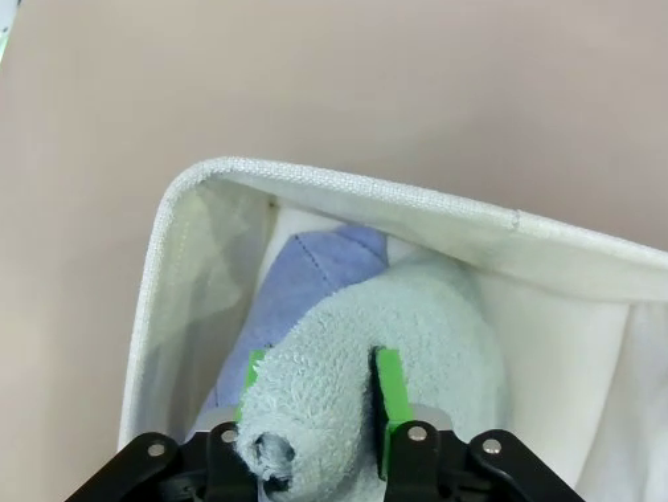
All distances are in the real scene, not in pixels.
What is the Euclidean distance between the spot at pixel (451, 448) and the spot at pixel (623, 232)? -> 264 mm
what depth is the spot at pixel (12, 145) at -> 351 mm
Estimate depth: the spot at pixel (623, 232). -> 290 mm
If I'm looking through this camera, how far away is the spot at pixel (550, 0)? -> 293 mm
